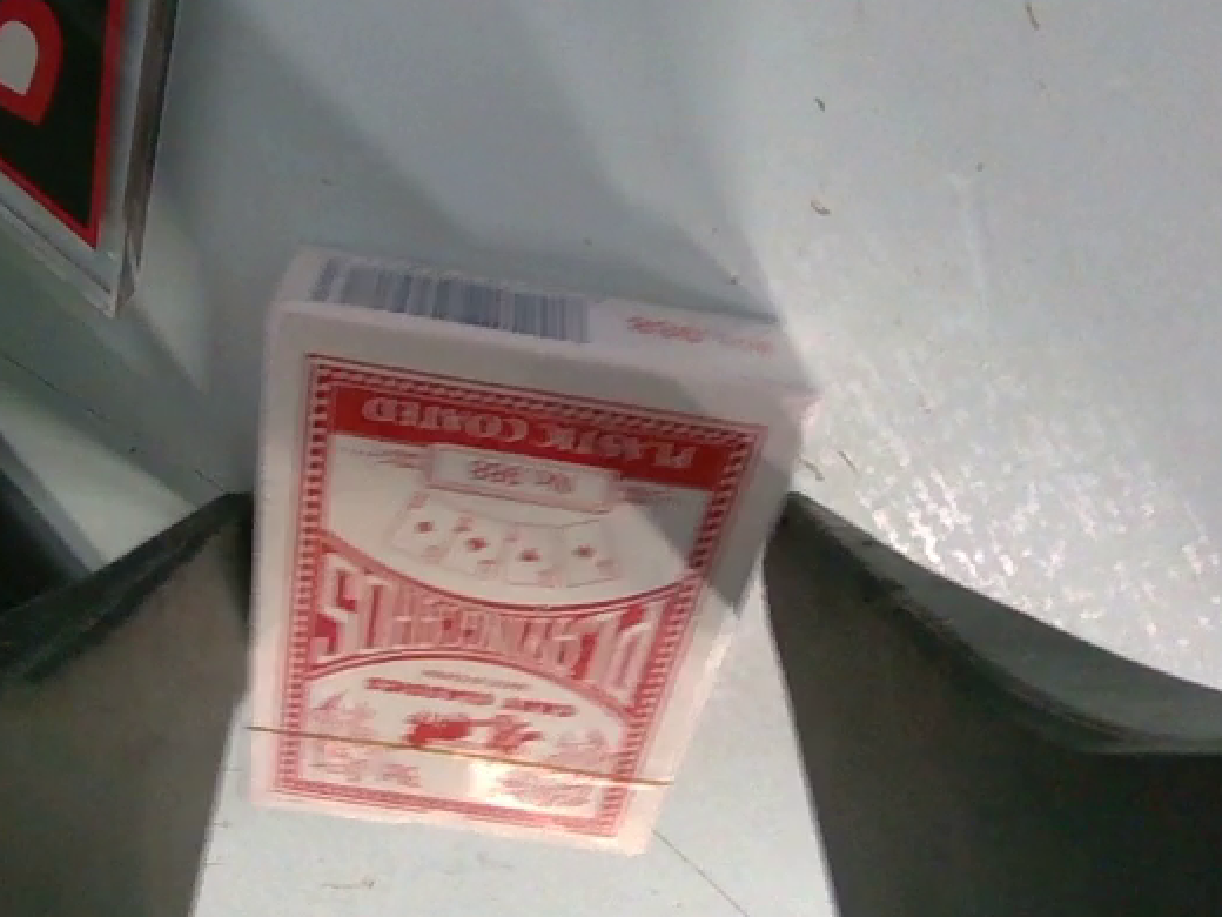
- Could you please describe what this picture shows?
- A boxed pack of playing cards, printed in red and white, sits between two dark gripper fingers on a pale surface, with part of a clear-edged item in the upper left corner.
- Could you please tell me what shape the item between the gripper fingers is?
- It is a rectangular box.
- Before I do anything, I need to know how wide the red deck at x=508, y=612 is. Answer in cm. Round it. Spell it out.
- six centimetres
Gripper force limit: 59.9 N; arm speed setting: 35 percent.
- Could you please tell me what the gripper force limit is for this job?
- The gripper force limit is 59.9 N.
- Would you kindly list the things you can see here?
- I can see a card box, two dark gripper fingers, a pale surface with small specks of debris, and part of a clear-edged item with a black, red and white design.
